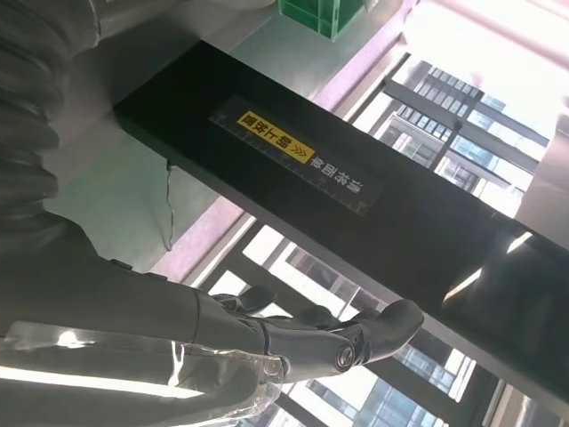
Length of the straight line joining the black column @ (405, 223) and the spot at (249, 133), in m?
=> 0.191
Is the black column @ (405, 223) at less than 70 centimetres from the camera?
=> Yes.
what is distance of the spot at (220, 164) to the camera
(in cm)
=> 40.3
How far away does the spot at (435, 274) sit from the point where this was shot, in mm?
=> 346
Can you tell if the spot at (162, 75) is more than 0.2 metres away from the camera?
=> Yes.
